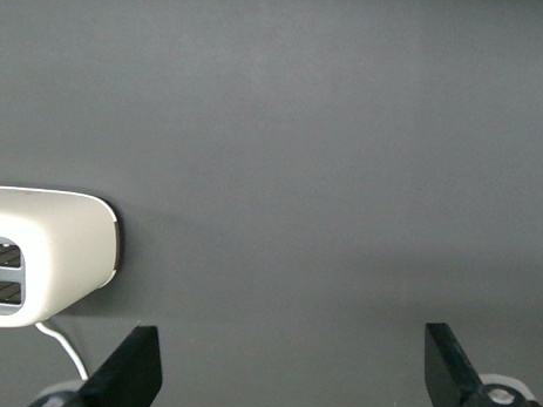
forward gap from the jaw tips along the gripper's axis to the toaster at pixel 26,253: 0.311m
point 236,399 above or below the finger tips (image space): Below
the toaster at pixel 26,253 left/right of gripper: Left
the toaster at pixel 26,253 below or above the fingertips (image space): Above
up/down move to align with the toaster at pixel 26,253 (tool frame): Down by 0.041m
